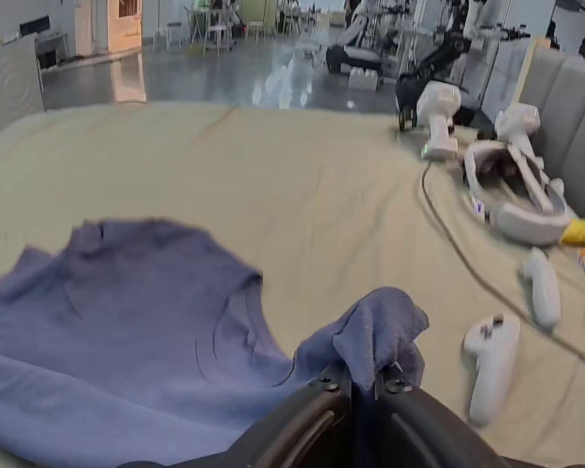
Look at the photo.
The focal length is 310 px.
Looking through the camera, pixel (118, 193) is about 53.6 centimetres away.
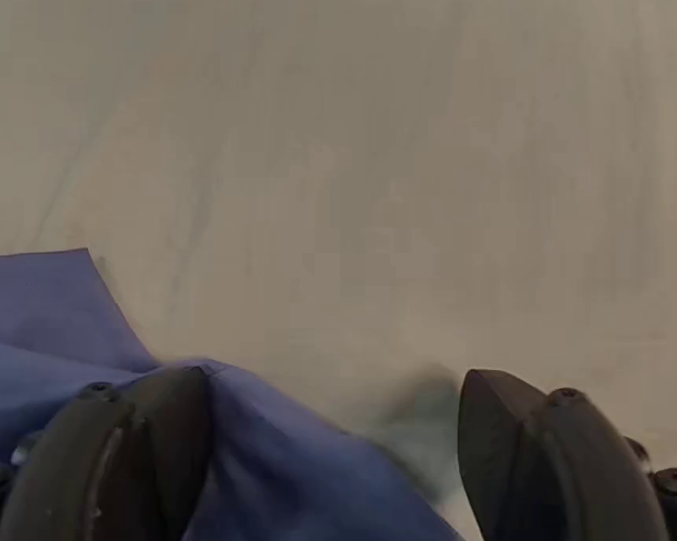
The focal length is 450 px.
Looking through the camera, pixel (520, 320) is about 11.6 centimetres away.
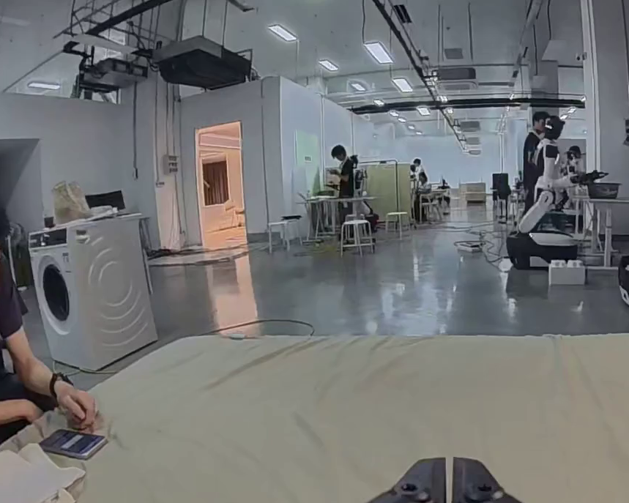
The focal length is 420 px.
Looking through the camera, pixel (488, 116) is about 633.6 centimetres away.
